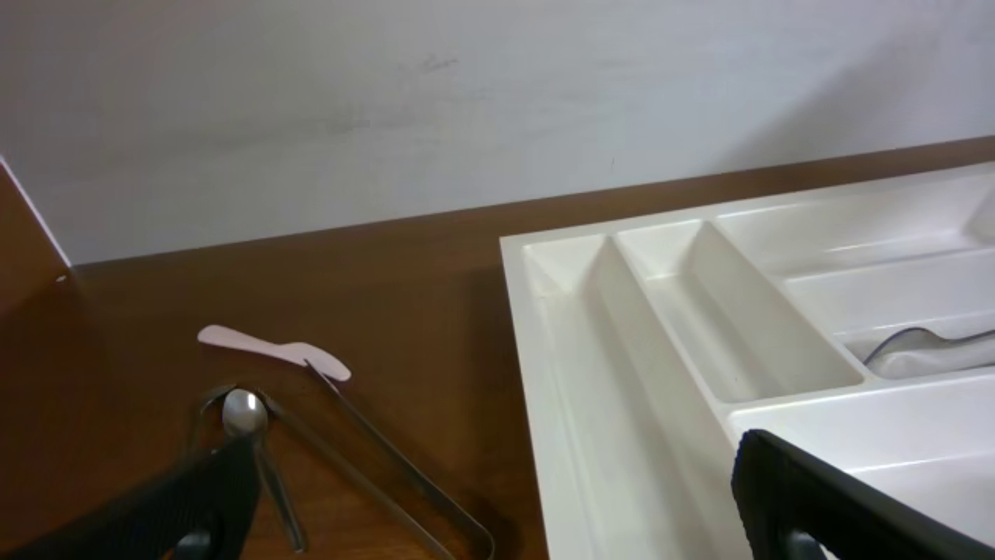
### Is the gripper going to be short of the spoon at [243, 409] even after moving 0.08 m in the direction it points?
yes

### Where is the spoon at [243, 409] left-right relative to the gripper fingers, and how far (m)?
left 0.175 m

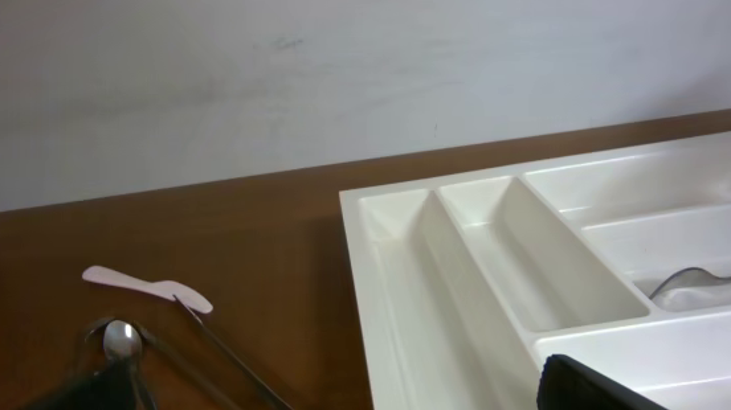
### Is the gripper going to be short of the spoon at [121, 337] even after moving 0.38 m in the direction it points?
no

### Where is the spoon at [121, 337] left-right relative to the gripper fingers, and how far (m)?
left 0.175 m

